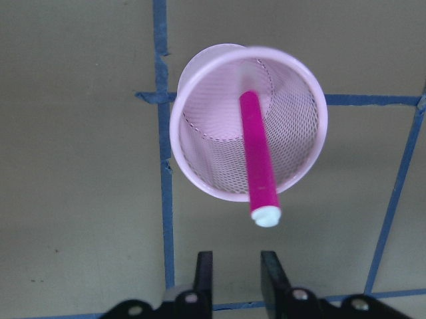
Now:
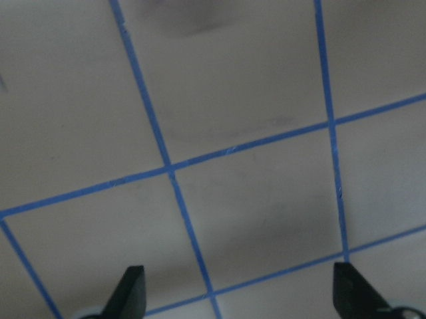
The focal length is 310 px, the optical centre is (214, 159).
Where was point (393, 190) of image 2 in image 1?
out of view
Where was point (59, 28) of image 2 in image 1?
[84, 151]
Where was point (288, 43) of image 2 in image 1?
[351, 216]
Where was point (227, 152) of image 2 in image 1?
[244, 307]
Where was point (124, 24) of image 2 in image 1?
[168, 162]
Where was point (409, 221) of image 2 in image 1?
out of view
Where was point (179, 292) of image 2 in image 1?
out of view
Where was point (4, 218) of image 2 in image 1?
out of view
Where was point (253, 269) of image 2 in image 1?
out of view
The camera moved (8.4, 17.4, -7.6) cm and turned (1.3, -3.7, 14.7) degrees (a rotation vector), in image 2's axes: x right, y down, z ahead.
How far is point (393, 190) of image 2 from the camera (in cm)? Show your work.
Match in image 1: out of view, so can't triangulate
Depth by eye: about 49.4 cm
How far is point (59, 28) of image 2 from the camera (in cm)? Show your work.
Match in image 1: (84, 151)
Lens distortion: small
Corrected for the turn = (84, 151) rotated by (-1.3, 3.7, -14.7) degrees = (110, 188)
Disparity in y = 188 - 28 = 160 px
Pixels from centre = 188 - 159 = 29 px
Depth = (focal length * move down - pixels from centre * move ahead) / disparity = (310 * 17.4 - 29 * (-7.6)) / 160 = (5394 - (-220.4)) / 160 = 5614.4 / 160 = 35.1 cm
